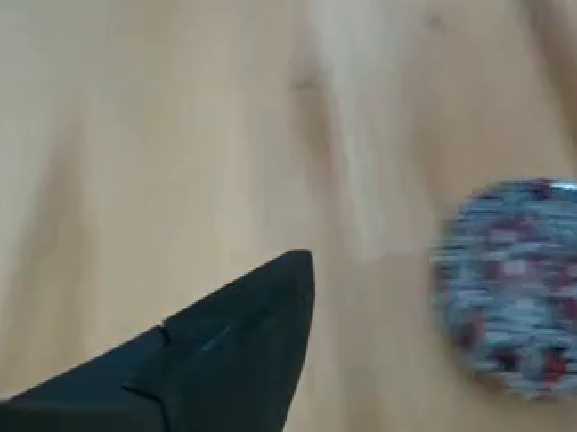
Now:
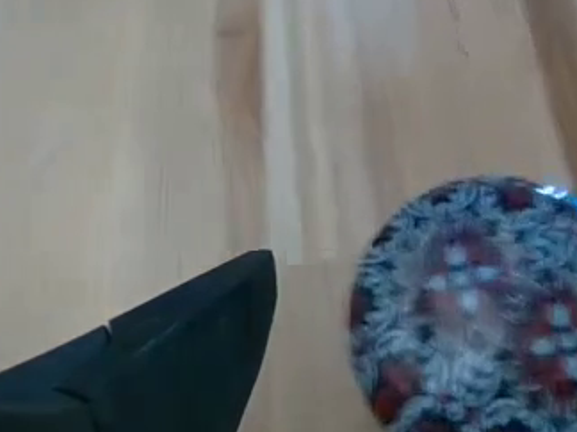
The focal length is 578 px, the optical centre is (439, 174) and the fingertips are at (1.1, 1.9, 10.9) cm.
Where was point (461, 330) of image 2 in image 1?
[514, 286]
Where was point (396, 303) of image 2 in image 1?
[468, 272]
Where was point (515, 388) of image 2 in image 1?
[558, 321]
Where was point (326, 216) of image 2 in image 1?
[399, 217]
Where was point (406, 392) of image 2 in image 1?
[481, 330]
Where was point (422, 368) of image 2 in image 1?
[490, 314]
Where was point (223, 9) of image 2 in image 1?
[295, 67]
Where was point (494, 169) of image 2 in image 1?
[523, 173]
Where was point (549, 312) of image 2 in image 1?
[575, 269]
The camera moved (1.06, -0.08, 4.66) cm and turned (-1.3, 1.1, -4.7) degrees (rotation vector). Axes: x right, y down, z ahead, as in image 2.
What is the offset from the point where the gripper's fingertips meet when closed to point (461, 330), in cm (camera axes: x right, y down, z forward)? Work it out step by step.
In image 1: (514, 286)
Lens distortion: small
Without the rotation = (514, 286) rotated by (1.3, -1.1, 4.7) degrees = (494, 278)
Disparity in y = 278 − 330 = -52 px
Pixels from centre = 278 − 174 = 104 px
Depth = (focal length × move down − pixels from centre × move ahead) ÷ disparity = (578 × (-0.08) − 104 × 4.66) ÷ (-52) = (-46.24 − 484.64) ÷ (-52) = -530.88 ÷ (-52) = 10.2 cm
Right of the camera = (x − centre x) × depth ÷ focal length = (461 − 439) × 10.2 ÷ 578 = 0.4 cm
Down from the camera = (y − centre y) × depth ÷ focal length = (330 − 174) × 10.2 ÷ 578 = 2.8 cm
From the fingertips = (right, down, depth) − fingertips = (0.4, 2.8, 10.2) − (1.1, 1.9, 10.9) = (-0.7, 0.9, -0.7) cm
If I closed now, would that point be between the fingertips? yes
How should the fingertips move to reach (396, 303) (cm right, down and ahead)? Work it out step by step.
In image 1: (468, 272)
Lens distortion: small
Without the rotation = (468, 272) rotated by (1.3, -1.1, 4.7) degrees = (449, 260)
Disparity in x = 449 − 396 = 53 px
Pixels from centre = 449 − 439 = 10 px
Depth = (focal length × move right − pixels from centre × move ahead) ÷ disparity = (578 × 1.06 − 10 × 4.66) ÷ 53 = (612.68 − 46.6) ÷ 53 = 566.08 ÷ 53 = 10.7 cm
Right of the camera = (x − centre x) × depth ÷ focal length = (396 − 439) × 10.7 ÷ 578 = -0.8 cm
Down from the camera = (y − centre y) × depth ÷ focal length = (303 − 174) × 10.7 ÷ 578 = 2.4 cm
From the fingertips = (right, down, depth) − fingertips = (-0.8, 2.4, 10.7) − (1.1, 1.9, 10.9) = (-1.9, 0.5, -0.2) cm
If I closed now, would that point be between the fingertips? yes
